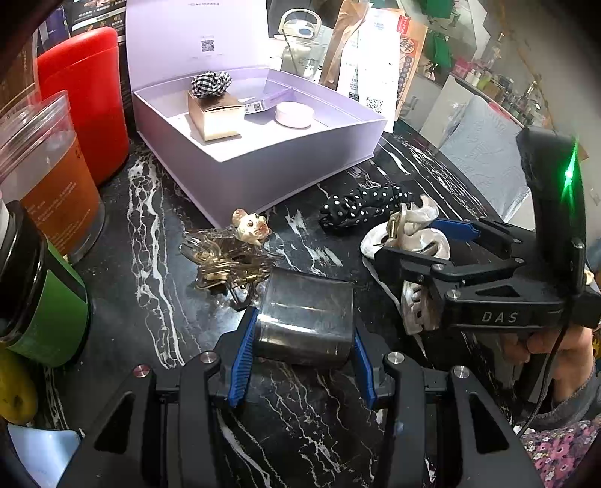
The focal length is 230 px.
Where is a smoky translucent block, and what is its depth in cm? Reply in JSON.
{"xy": [306, 319], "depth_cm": 9.7}
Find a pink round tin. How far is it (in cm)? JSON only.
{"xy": [294, 114], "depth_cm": 24.4}
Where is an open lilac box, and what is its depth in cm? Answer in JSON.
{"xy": [262, 149], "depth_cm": 12.6}
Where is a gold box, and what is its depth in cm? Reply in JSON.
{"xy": [216, 116], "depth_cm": 18.6}
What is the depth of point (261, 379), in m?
0.109
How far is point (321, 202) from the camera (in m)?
0.194
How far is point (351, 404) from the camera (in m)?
0.109
